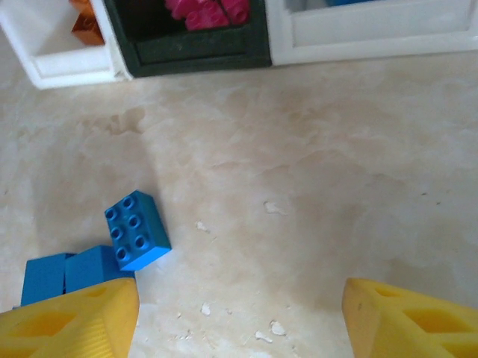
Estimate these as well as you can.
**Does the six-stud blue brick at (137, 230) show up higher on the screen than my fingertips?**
Yes.

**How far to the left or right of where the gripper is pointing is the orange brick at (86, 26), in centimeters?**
Left by 15.5 centimeters.

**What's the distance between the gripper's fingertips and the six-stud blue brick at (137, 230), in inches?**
About 5.2 inches.

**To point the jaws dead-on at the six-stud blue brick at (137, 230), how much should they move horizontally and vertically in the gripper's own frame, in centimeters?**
Left by 7.1 centimeters, then down by 4.6 centimeters.

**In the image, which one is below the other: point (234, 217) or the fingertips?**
The fingertips.

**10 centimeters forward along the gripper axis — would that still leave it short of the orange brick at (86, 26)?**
Yes.

